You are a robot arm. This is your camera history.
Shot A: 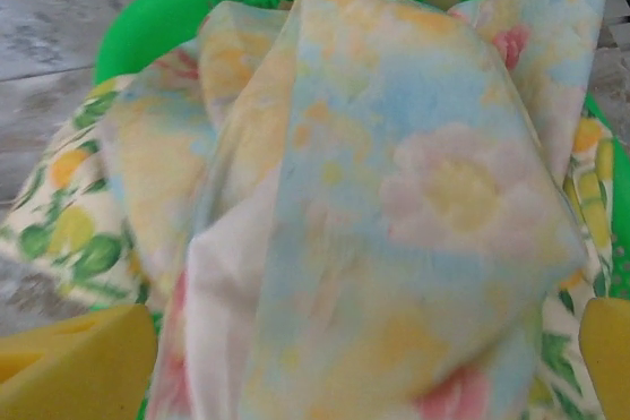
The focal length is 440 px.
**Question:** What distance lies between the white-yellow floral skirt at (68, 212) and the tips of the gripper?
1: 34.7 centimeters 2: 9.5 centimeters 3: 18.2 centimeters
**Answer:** 3

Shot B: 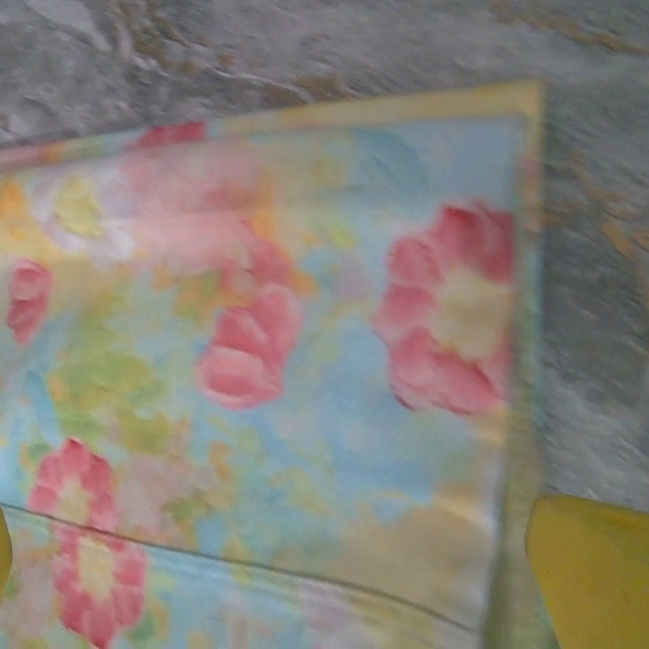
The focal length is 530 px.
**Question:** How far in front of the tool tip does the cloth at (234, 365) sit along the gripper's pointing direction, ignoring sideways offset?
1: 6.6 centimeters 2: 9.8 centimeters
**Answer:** 1

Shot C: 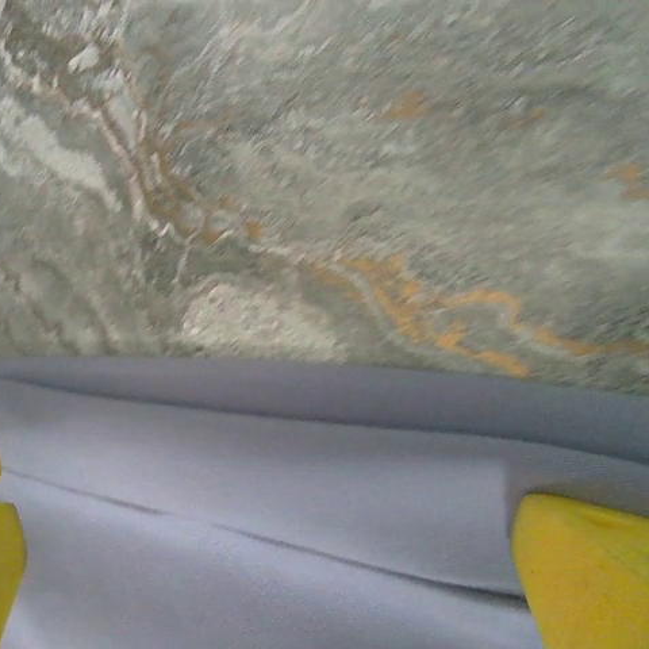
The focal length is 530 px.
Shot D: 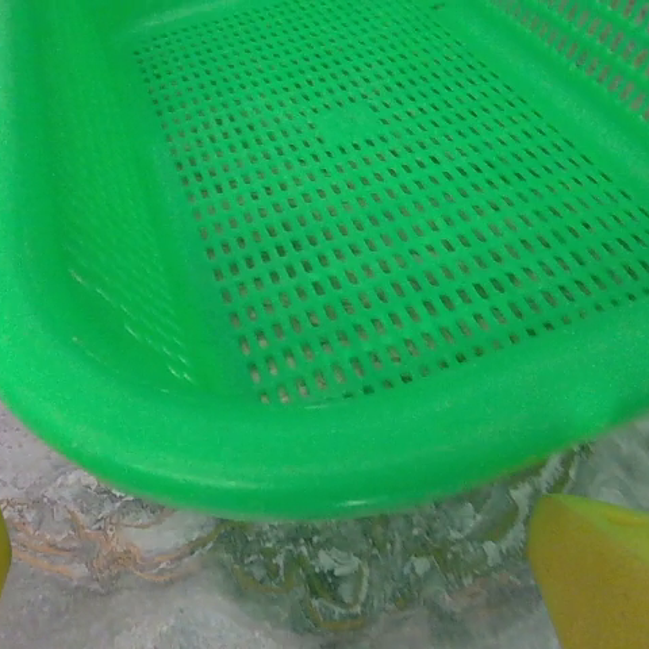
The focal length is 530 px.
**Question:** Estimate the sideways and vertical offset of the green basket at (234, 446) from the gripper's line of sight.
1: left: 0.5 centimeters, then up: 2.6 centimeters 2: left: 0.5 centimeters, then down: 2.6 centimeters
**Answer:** 1

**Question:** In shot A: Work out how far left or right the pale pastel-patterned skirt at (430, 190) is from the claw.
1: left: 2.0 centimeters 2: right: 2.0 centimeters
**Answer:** 2

